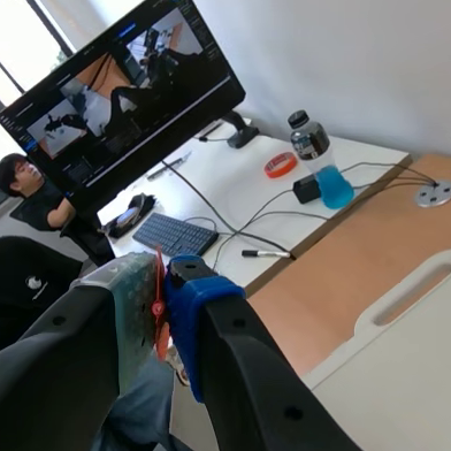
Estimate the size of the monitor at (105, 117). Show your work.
True span ≈ 60.3 cm
Opposite edges: (39, 168), (212, 36)
Span in the image = √((212 - 39)² + (168 - 36)²) = 218 px
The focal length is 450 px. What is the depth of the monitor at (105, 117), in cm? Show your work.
Distance from the camera = focal length · true span / span in the image = 450 · 60.3 / 218 = 124.5 cm
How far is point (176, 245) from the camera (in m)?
1.246
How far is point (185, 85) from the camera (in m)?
1.266
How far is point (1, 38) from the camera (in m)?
2.920
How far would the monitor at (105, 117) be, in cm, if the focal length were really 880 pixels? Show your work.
Distance from the camera = focal length · true span / span in the image = 880 · 60.3 / 218 = 243.4 cm
